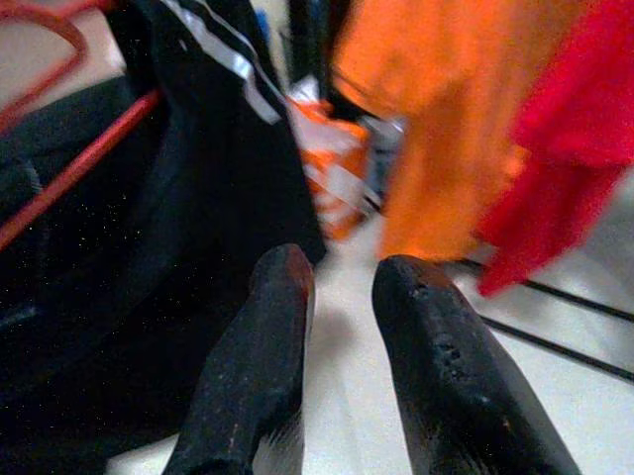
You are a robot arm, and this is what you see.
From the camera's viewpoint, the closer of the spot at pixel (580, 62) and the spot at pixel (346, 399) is the spot at pixel (580, 62).
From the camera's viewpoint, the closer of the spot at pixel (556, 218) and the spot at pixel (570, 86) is the spot at pixel (570, 86).
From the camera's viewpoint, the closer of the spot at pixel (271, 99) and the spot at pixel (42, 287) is the spot at pixel (42, 287).
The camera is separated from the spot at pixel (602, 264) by 88.4 cm.
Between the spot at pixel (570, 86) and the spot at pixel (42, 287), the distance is 44.6 cm.
